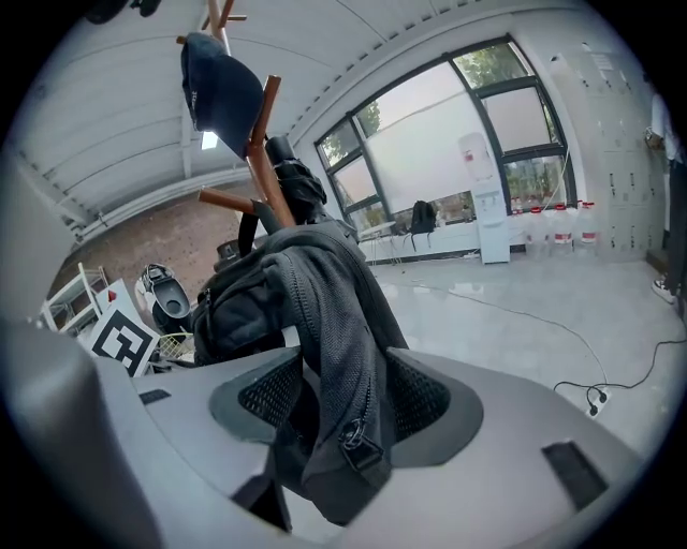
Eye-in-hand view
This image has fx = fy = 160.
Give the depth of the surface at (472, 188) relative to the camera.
It's 1.18 m away.
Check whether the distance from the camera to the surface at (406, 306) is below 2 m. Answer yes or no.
yes
